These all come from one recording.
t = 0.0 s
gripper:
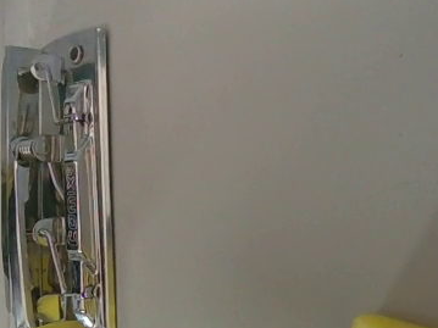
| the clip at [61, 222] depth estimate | 13.9cm |
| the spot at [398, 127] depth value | 9.3cm |
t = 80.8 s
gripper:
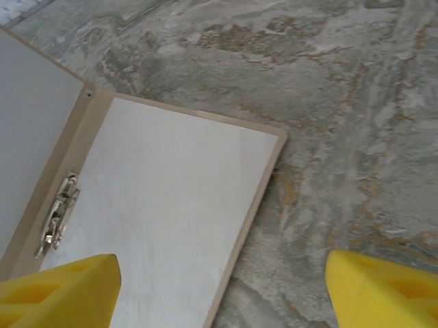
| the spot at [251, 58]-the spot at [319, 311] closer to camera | the spot at [319, 311] |
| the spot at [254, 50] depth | 22.9cm |
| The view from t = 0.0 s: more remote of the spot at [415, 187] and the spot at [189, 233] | the spot at [189, 233] |
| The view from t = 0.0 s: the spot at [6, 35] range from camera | 16.7cm |
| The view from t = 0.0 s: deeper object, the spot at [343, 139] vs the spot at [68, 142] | the spot at [68, 142] |
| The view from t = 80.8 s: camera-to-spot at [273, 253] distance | 17.7cm |
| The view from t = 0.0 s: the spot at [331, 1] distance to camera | 10.1cm |
